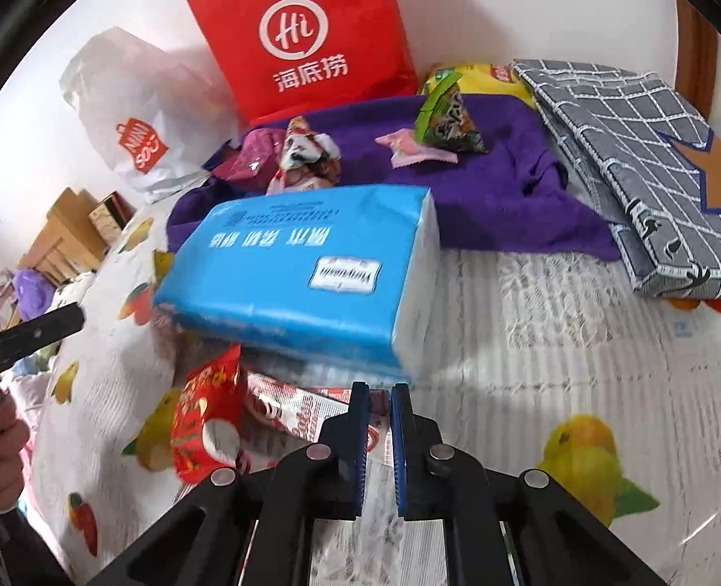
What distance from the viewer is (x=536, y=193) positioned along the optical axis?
0.538 feet

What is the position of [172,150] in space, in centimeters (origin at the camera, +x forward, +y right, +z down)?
(34.8, -27.3, -20.9)

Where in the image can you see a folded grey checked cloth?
(662, 184)

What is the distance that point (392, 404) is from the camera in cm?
10.5

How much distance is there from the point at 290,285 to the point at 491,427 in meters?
0.108

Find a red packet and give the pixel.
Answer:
[204, 413]

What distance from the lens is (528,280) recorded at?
158mm

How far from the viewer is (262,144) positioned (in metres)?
0.250

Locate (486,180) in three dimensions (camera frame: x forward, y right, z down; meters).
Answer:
(0.209, 0.094, -0.087)

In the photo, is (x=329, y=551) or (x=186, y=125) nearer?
(x=329, y=551)

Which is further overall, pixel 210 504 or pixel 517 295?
pixel 517 295

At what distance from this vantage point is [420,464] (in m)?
0.073

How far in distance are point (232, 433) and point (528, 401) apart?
5.45 inches

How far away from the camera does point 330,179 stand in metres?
0.229

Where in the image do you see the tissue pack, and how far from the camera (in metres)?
[299,274], 0.126 metres

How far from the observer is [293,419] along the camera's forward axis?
128mm

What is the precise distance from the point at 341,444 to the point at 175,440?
0.099 m

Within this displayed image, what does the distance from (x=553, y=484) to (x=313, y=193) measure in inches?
6.34

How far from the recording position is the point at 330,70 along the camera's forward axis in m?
0.287

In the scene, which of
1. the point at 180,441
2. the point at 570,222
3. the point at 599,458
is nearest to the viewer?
the point at 599,458
